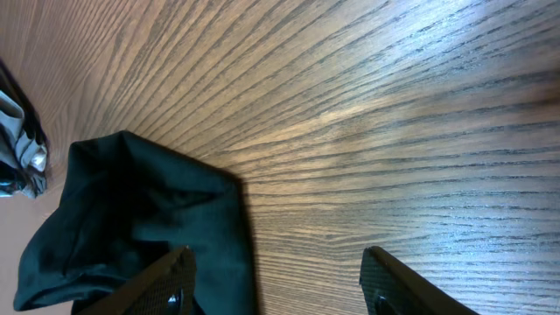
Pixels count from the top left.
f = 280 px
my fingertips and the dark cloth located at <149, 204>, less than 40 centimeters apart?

Yes

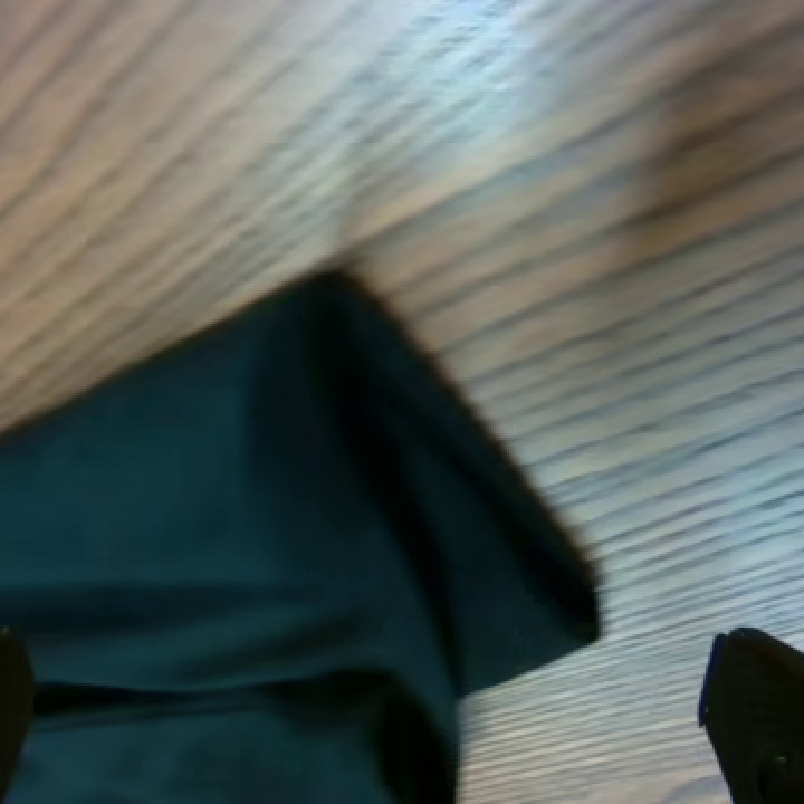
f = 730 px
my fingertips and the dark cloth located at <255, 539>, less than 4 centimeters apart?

No

